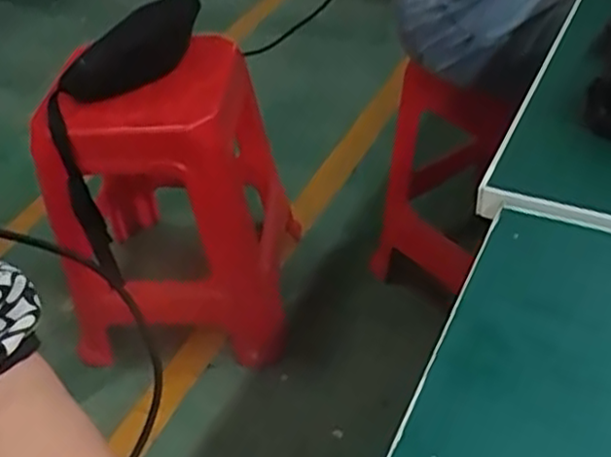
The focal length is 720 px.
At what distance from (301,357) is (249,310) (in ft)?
0.77

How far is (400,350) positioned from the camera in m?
1.26

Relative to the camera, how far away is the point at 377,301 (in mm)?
1306

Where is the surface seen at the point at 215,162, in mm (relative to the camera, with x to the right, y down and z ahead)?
(-132, -96, 1060)

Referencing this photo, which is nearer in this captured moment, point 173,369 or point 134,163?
point 134,163

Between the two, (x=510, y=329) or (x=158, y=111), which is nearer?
(x=510, y=329)

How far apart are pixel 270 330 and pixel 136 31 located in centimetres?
52.9

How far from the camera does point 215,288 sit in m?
1.10

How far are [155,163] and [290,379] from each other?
41.8cm

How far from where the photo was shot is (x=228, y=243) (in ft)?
3.66

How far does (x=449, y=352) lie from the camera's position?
0.959 ft

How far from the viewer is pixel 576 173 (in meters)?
0.52

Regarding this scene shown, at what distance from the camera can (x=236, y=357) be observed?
125.2cm

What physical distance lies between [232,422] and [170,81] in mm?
565

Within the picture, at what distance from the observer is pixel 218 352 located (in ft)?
4.08

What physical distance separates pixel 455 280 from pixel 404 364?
19.9 cm

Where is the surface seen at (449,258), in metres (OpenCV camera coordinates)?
(0.234, 0.048, 1.171)

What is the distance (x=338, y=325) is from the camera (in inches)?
54.06

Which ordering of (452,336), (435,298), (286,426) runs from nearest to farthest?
1. (452,336)
2. (286,426)
3. (435,298)

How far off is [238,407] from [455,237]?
0.47 meters

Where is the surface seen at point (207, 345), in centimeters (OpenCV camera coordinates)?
(-16.3, 19.5, 120.4)

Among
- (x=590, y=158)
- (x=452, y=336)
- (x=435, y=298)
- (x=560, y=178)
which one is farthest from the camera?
(x=435, y=298)
